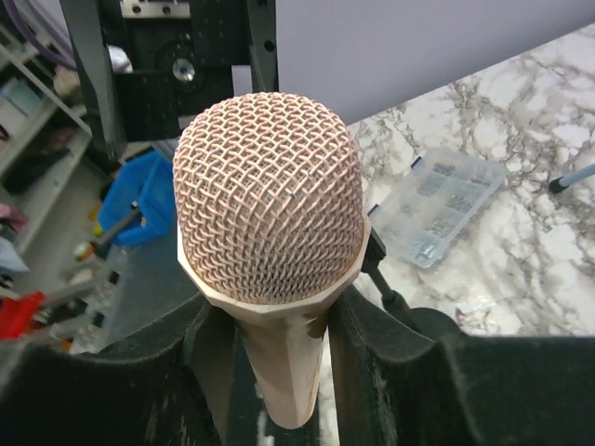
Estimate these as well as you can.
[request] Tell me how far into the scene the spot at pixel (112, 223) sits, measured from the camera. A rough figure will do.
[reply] 0.96 m
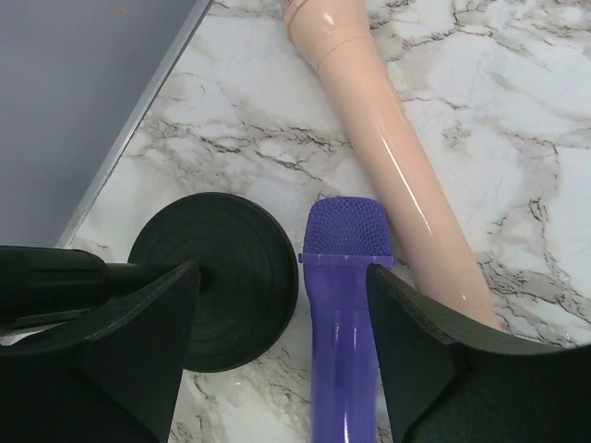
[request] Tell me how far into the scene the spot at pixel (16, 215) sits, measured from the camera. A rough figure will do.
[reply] 0.24 m
